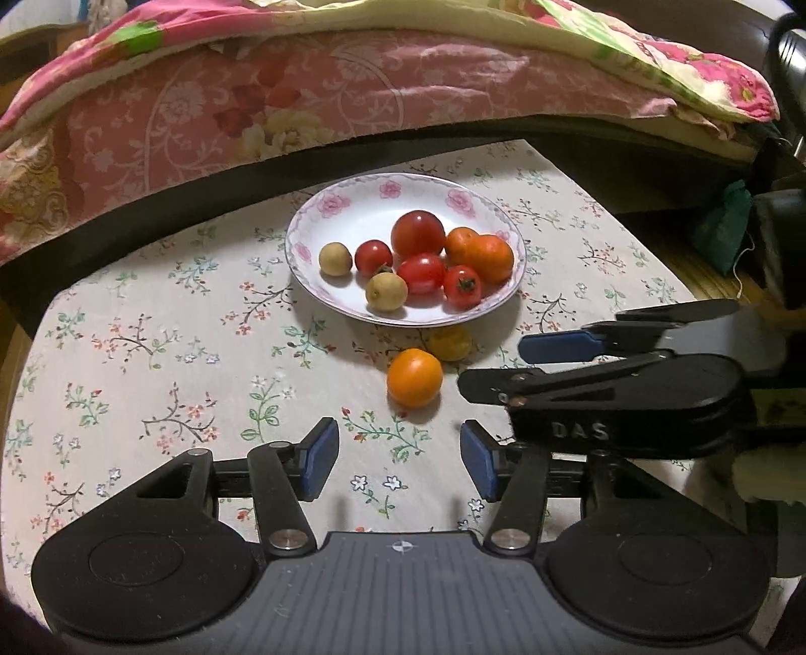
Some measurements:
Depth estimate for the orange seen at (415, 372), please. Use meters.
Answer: 0.215 meters
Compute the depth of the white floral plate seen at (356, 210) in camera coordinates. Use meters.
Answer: 0.322 meters
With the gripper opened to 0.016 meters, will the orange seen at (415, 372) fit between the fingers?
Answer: no
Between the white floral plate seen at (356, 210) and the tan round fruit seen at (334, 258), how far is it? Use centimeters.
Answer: 8.3 centimeters
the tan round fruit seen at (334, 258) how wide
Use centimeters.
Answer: 2.4 centimeters
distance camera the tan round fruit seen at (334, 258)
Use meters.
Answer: 0.263 meters
